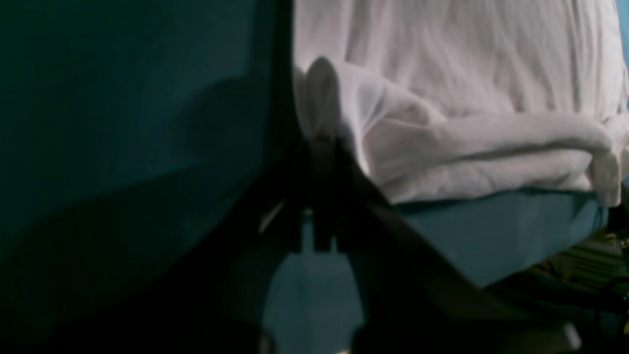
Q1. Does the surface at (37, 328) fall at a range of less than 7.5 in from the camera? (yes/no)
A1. Yes.

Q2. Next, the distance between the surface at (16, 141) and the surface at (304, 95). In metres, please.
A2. 0.096

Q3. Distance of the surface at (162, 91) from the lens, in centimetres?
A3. 9.4

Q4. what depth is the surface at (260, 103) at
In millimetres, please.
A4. 114

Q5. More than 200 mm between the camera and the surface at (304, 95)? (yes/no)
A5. No.

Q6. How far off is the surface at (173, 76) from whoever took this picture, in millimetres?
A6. 95

